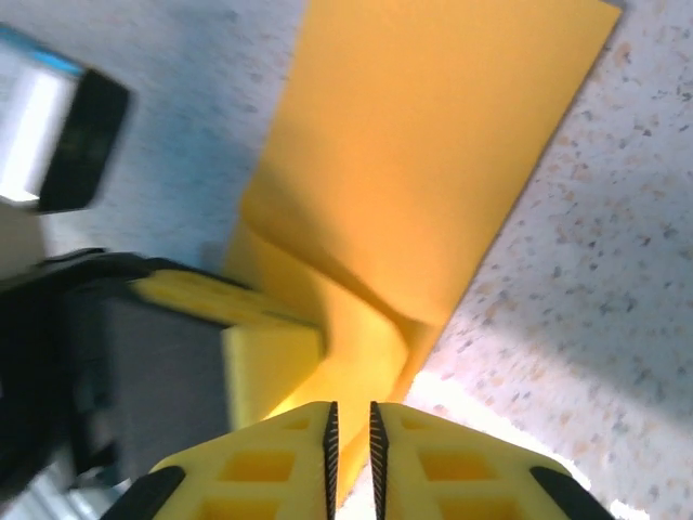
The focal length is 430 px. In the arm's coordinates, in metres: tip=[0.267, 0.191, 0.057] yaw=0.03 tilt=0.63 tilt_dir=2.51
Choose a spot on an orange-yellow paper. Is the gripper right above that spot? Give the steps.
Orange-yellow paper: at (422, 107)
Going straight down, the gripper lands at: (433, 357)
Offset right in the image ~ -0.004 m
Offset up in the image ~ 0.080 m
Image right, in the arm's axes = (cos(yaw), sin(yaw)) = (cos(0.03), sin(0.03)) = (1.000, 0.030)
Image up, in the arm's axes = (-sin(yaw), cos(yaw)) = (-0.030, 1.000)
Move = offset right * image right + offset up * image up = -0.004 * (1.000, 0.030) + 0.080 * (-0.030, 1.000) = (-0.006, 0.080) m
Goal = tip + move = (0.267, 0.191) + (-0.006, 0.080) = (0.261, 0.271) m
Distance to move = sqrt((-0.006)**2 + 0.080**2) = 0.080 m
Lined up (within 0.02 m)? 0.080 >= 0.02, so no
